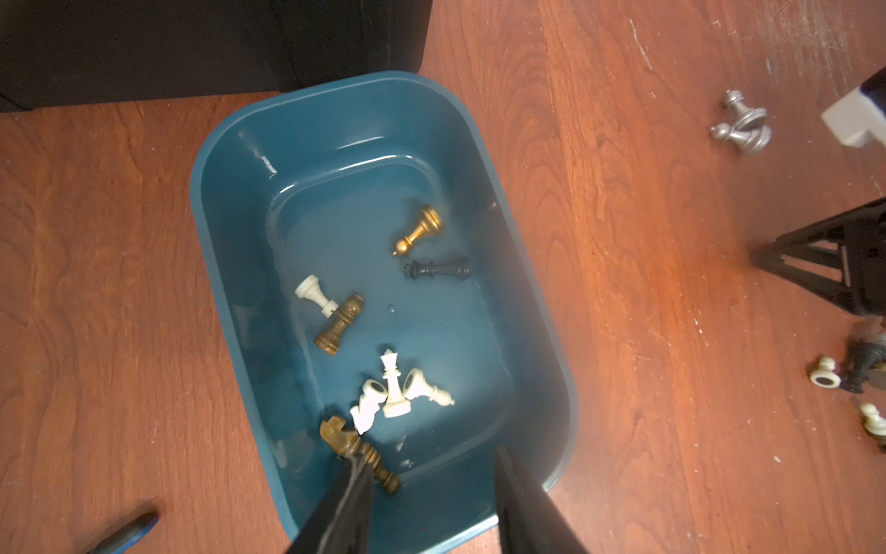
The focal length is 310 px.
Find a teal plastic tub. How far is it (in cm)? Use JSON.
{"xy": [318, 170], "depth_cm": 23.1}
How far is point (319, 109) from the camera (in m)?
0.192
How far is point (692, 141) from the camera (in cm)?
28.9
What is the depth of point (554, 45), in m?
0.287
